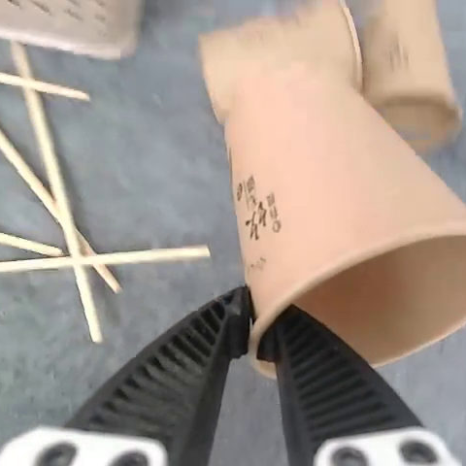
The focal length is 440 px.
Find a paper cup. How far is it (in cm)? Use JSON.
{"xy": [408, 84], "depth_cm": 26.2}
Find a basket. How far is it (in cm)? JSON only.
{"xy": [97, 28], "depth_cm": 26.1}
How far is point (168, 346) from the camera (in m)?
0.102
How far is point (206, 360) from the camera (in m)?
0.100
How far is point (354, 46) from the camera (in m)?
0.262
